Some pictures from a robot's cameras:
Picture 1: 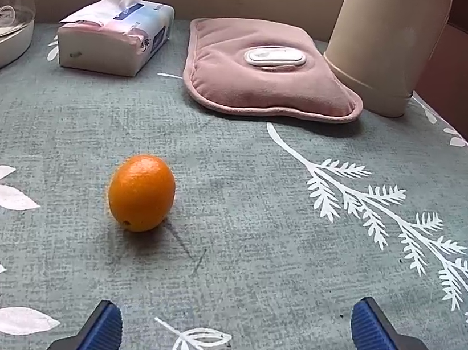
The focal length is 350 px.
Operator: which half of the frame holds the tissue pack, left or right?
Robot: Left
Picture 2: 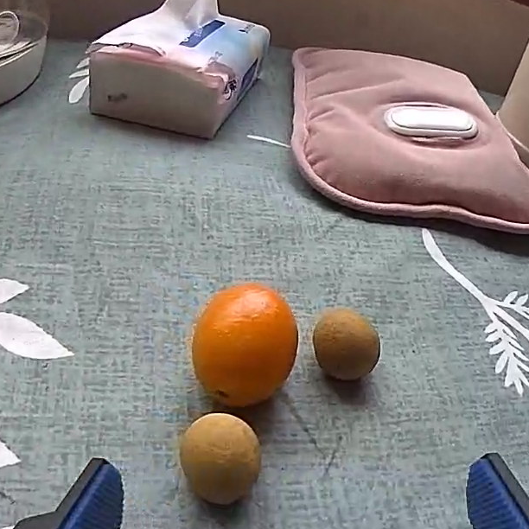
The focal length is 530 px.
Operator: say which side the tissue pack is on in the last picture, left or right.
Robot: Left
